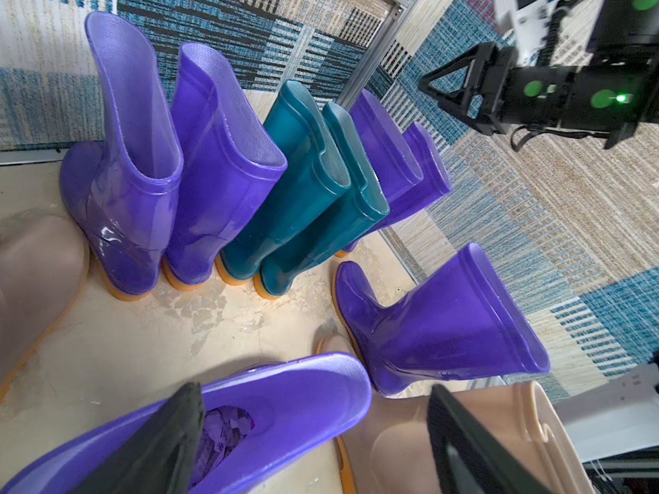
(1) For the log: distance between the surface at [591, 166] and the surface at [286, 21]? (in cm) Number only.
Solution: 62.7
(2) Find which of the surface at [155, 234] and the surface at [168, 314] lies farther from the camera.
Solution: surface at [168, 314]
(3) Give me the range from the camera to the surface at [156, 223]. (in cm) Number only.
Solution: 22.5
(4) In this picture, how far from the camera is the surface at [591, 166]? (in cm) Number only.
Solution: 54.4
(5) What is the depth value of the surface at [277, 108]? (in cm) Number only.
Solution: 33.4
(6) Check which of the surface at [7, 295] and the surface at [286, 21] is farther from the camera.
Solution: surface at [286, 21]
